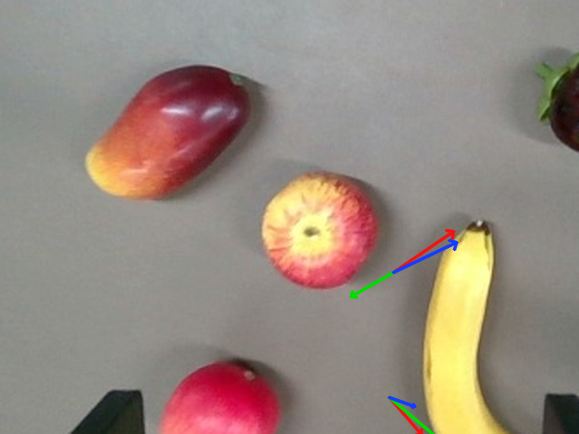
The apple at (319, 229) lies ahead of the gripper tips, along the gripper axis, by 26 cm.
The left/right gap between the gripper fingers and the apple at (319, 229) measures 3 cm left.
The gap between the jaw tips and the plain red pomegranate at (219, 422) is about 31 cm.
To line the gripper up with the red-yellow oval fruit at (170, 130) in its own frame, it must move 7 cm up.
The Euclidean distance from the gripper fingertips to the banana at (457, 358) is 29 cm.
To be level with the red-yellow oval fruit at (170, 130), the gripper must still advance 27 cm.
